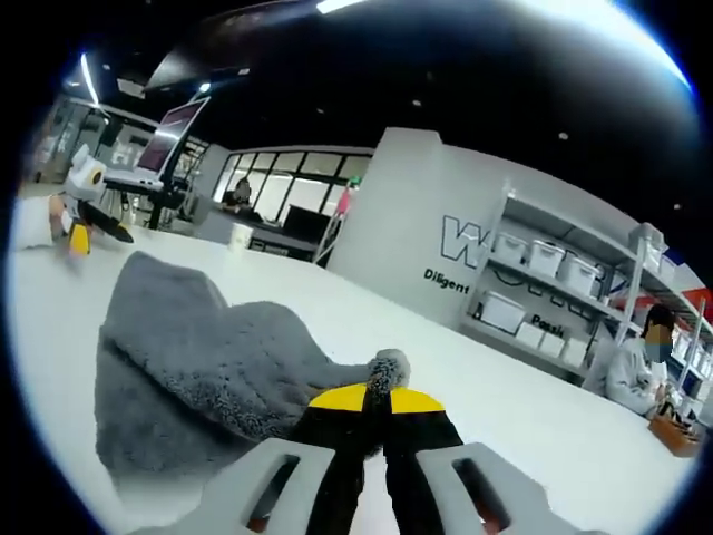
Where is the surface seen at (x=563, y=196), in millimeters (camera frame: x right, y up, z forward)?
(2202, 932, 1894)

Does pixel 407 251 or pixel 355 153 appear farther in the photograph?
pixel 355 153

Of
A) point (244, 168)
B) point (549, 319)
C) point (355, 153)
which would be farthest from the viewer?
point (244, 168)

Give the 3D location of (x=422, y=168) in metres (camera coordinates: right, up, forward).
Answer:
(0.635, 1.308, 2.557)

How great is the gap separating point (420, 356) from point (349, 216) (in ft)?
8.584

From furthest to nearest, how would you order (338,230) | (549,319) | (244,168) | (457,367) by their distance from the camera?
(244,168), (338,230), (549,319), (457,367)

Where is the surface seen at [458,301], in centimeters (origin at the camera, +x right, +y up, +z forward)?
(94.2, -24.3, 238.1)

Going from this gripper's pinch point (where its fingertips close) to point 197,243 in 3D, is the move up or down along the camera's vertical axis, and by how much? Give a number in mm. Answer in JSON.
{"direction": "up", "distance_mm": 158}

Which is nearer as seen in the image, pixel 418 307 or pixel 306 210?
pixel 418 307

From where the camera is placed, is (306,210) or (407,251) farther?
(306,210)

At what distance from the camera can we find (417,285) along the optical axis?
102.00 inches

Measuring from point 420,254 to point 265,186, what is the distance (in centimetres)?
402.5

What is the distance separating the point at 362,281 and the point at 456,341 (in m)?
2.177

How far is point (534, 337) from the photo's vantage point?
1.644 meters

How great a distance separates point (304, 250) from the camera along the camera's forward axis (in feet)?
9.195

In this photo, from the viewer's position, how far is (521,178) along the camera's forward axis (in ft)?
6.991

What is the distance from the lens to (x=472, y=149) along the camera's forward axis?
238.0 cm

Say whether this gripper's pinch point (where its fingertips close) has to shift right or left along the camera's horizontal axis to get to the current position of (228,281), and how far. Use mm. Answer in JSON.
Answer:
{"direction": "left", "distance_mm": 280}

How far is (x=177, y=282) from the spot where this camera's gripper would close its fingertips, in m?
0.319

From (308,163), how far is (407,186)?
8.444ft

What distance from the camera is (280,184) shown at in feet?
14.711

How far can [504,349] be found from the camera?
2051 mm

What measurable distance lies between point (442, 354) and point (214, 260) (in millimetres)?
574

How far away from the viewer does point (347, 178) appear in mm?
3757

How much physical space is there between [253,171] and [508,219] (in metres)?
5.630

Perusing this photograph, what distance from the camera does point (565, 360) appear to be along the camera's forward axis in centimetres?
149.5

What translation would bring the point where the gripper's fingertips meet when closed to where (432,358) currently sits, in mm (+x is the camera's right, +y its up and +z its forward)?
(115, -103, 314)
